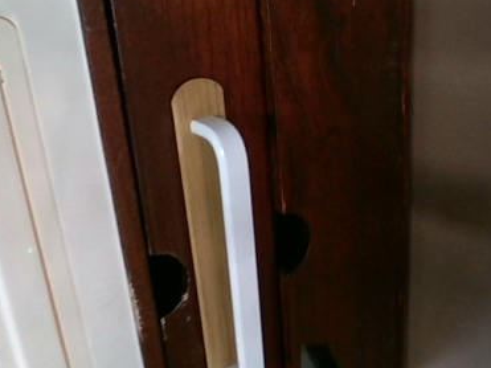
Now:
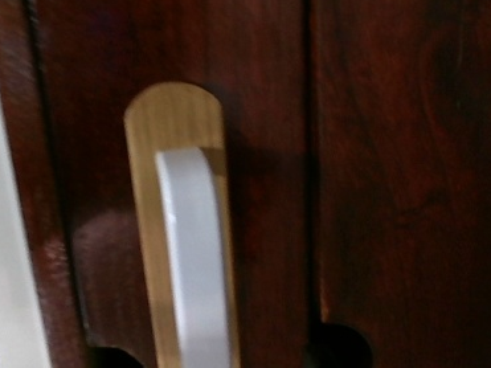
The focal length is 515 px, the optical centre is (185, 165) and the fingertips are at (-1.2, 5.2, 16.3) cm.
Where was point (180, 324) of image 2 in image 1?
[226, 214]
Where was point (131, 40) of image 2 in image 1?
[172, 55]
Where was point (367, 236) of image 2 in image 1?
[301, 158]
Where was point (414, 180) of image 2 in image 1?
[322, 122]
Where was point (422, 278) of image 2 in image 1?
[330, 179]
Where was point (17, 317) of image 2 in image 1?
[105, 243]
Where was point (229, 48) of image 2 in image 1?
[223, 56]
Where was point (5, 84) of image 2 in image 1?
[100, 87]
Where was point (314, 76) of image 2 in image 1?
[268, 68]
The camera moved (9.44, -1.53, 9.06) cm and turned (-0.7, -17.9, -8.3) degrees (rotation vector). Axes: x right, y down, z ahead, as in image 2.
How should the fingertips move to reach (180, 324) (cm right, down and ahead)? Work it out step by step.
Same point in image 1: (226, 214)
Lens distortion: small
Without the rotation = (226, 214) rotated by (0.7, 17.9, 8.3) degrees = (389, 229)
Shift in x = 389 - 180 = 209 px
Pixels from centre = 389 - 185 = 204 px
Depth = (focal length * move right - pixels from centre * move ahead) / shift = (515 * 9.44 - 204 * 9.06) / 209 = (4861.6 - 1848.24) / 209 = 3013.36 / 209 = 14.4 cm
Right of the camera = (x - centre x) * depth / focal length = (180 - 185) * 14.4 / 515 = -0.1 cm
Down from the camera = (y - centre y) * depth / focal length = (324 - 165) * 14.4 / 515 = 4.4 cm
Offset = (right, down, depth) - fingertips = (-0.1, 4.4, 14.4) - (-1.2, 5.2, 16.3) = (1.1, -0.8, -1.9) cm
Is that point where the fingertips would close? maybe
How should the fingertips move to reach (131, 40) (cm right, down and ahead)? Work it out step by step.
Same point in image 1: (172, 55)
Lens distortion: small
Without the rotation = (172, 55) rotated by (0.7, 17.9, 8.3) degrees = (354, 54)
Shift in x = 354 - 131 = 223 px
Pixels from centre = 354 - 185 = 169 px
Depth = (focal length * move right - pixels from centre * move ahead) / shift = (515 * 9.44 - 169 * 9.06) / 223 = (4861.6 - 1531.14) / 223 = 3330.46 / 223 = 14.9 cm
Right of the camera = (x - centre x) * depth / focal length = (131 - 185) * 14.9 / 515 = -1.6 cm
Down from the camera = (y - centre y) * depth / focal length = (40 - 165) * 14.9 / 515 = -3.6 cm
Offset = (right, down, depth) - fingertips = (-1.6, -3.6, 14.9) - (-1.2, 5.2, 16.3) = (-0.4, -8.8, -1.4) cm
Is that point where the fingertips would close? no
